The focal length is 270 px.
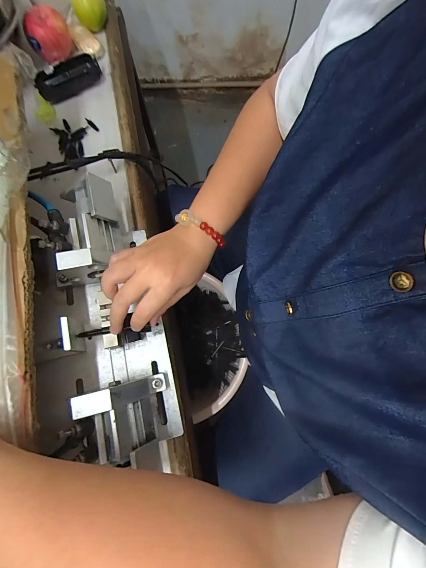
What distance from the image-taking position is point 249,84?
1230 millimetres

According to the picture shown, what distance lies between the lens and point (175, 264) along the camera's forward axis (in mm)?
287

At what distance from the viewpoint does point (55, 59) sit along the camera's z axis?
0.48 m

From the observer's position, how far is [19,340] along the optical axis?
236mm

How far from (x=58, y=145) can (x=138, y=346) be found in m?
0.37

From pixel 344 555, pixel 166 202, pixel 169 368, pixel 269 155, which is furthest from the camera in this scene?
pixel 166 202

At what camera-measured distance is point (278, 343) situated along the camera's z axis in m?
0.25

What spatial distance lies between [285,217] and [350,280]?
3.23 inches

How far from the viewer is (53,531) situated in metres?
0.16

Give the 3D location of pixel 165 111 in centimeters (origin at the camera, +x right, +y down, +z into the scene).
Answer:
(-22.8, -83.1, 129.1)

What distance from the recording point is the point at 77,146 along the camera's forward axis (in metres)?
0.45

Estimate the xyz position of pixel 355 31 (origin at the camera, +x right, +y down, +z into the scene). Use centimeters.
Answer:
(9.3, -16.6, 17.6)

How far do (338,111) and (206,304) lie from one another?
0.46m

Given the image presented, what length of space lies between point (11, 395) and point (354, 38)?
0.36m

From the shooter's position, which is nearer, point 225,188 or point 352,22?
point 352,22

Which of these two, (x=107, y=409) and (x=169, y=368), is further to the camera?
(x=169, y=368)

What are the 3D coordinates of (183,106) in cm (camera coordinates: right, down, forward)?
(-14.8, -87.8, 132.5)

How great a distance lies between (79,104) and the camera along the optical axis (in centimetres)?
47.1

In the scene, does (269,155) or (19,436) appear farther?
(269,155)

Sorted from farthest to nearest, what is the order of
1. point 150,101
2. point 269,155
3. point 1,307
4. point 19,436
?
point 150,101 > point 269,155 > point 1,307 > point 19,436

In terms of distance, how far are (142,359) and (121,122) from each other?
1.290 ft

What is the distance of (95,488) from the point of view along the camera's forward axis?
0.18 metres

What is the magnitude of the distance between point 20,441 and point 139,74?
4.807 feet
